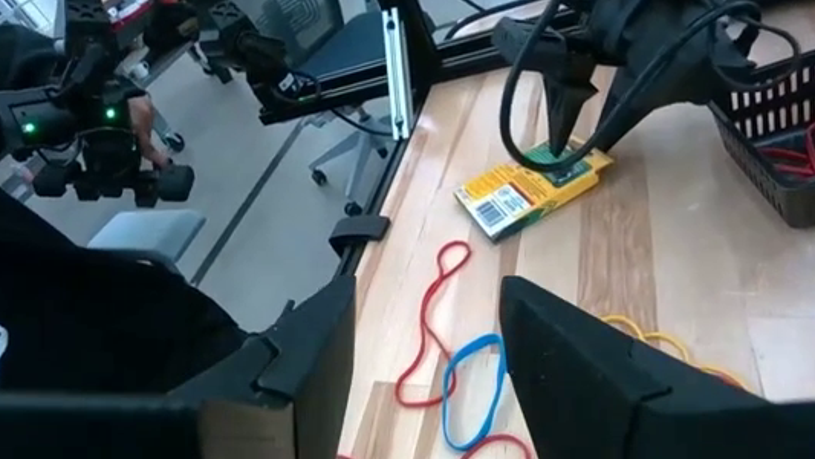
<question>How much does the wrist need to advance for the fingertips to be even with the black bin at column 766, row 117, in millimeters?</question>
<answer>About 245 millimeters along the axis.</answer>
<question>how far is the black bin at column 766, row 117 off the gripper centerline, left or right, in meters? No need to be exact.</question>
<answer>Something like 0.26 meters to the right.</answer>
